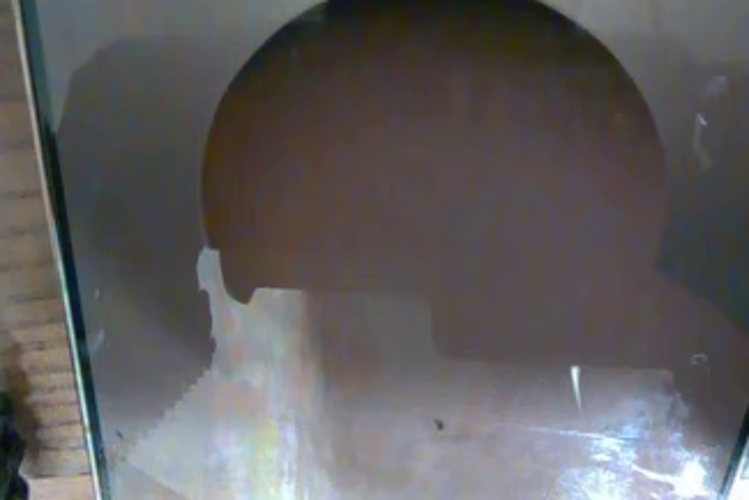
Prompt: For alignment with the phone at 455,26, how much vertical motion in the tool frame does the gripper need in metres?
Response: 0.055 up

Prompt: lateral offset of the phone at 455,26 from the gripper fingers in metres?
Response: 0.004 to the right

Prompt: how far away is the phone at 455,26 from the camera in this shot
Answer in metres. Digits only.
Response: 0.072

